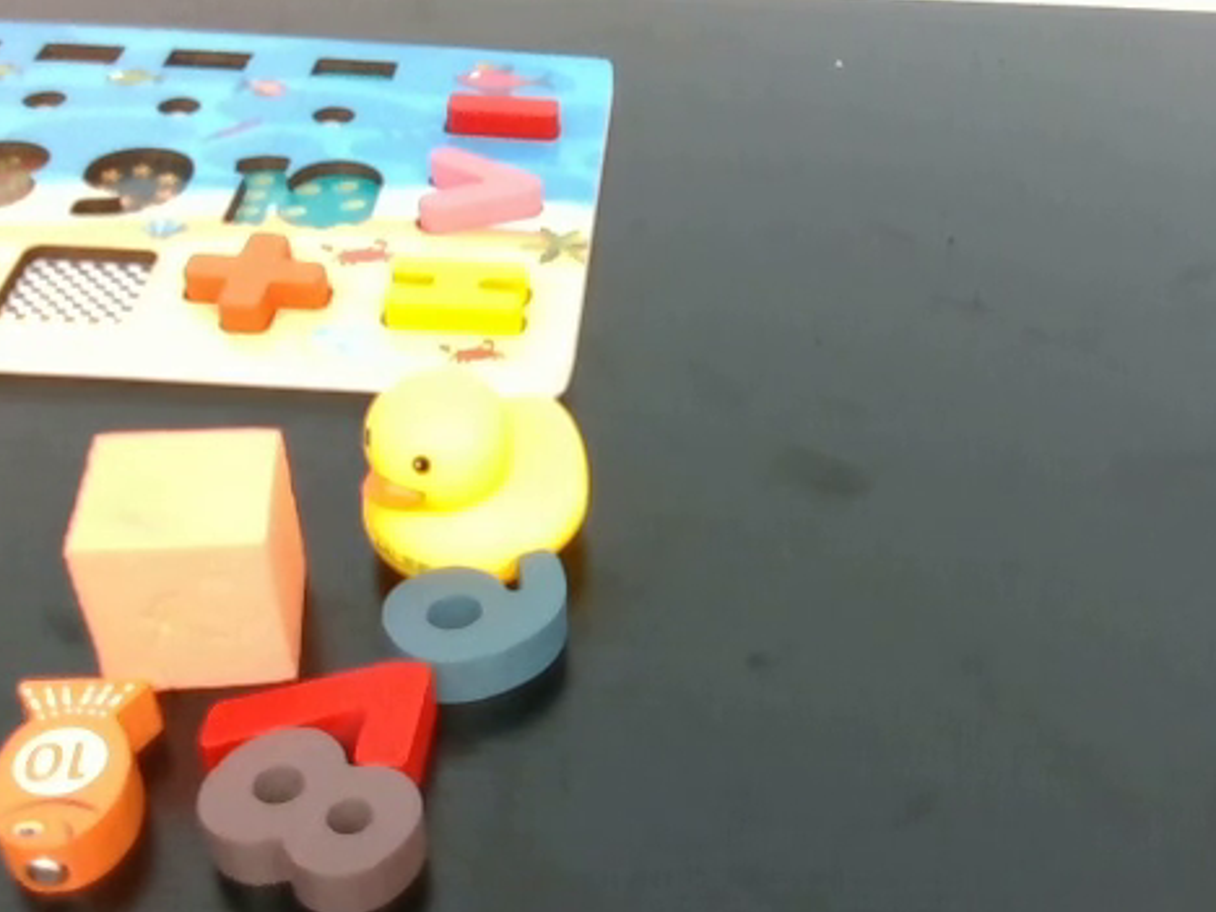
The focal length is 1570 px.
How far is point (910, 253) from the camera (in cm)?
39.5
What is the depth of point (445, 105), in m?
0.430
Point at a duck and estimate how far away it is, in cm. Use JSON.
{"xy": [468, 474], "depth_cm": 28.4}
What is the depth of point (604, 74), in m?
0.454
